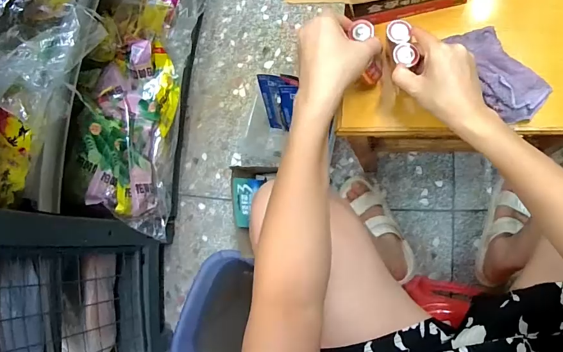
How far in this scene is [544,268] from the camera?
0.446m

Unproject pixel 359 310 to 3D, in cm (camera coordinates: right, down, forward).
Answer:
(8.4, 16.0, 44.1)

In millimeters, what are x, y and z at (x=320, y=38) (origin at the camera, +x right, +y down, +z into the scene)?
(37, -136, 376)

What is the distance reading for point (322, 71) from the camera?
368 mm

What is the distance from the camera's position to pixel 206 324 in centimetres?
89.9

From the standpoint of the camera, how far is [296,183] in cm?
37.1

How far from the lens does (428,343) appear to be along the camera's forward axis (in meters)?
0.480

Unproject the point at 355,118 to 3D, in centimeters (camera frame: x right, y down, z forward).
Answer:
(9.6, -7.5, 50.3)

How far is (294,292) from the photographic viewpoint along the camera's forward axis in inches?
14.32

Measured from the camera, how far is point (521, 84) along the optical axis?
42.5 cm

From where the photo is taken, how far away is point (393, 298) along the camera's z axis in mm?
483

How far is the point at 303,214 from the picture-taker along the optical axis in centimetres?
37.2
